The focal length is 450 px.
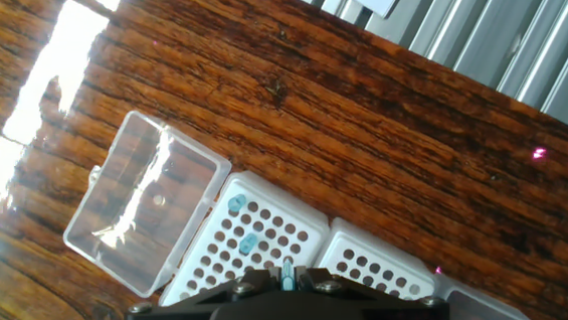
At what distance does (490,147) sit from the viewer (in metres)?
0.37

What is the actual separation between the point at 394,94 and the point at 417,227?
113 mm

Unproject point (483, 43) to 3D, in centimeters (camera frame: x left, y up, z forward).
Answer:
(-16.1, 9.4, 36.2)

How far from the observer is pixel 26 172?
40.7 centimetres

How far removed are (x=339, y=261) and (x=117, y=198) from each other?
20.0 centimetres

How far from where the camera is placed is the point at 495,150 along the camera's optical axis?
1.205ft

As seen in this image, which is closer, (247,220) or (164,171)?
(247,220)

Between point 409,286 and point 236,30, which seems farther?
point 236,30

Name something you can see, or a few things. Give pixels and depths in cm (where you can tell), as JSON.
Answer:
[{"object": "clear lid", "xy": [143, 214]}, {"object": "holder", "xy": [271, 230], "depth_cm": 33.3}]

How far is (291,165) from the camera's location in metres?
0.39

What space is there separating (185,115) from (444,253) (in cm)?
24.7

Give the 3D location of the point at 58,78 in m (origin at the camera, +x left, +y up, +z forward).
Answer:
(0.194, 0.070, 0.397)

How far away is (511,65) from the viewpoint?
362 mm

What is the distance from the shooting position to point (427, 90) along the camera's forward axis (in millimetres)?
368

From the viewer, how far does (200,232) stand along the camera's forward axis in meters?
0.34

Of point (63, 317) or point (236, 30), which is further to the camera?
point (63, 317)

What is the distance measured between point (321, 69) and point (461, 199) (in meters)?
0.16

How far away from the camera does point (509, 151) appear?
366mm
